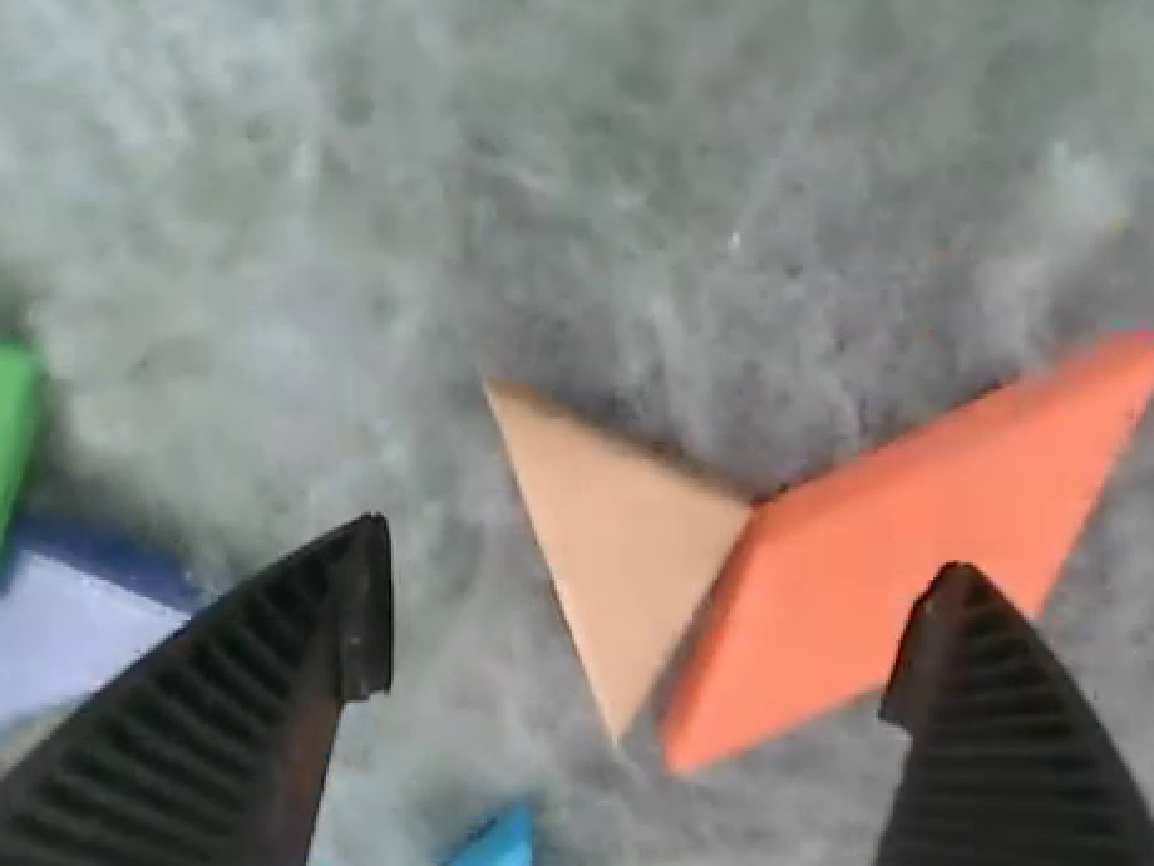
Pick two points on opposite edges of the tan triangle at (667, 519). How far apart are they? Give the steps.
Actual size ≈ 2.5 cm
Endpoints: (548, 562), (737, 495)
Size in pixels = √((737 − 548)² + (562 − 495)²) = 201 px
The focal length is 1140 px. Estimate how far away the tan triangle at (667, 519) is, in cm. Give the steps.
Depth = focal length × actual size / size in pixels = 1140 × 2.5 / 201 = 14.2 cm
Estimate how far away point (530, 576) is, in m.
0.145
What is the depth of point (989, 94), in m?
0.122
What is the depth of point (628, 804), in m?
0.155
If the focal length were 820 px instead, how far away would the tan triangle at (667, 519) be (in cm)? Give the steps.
Depth = focal length × actual size / size in pixels = 820 × 2.5 / 201 = 10.2 cm
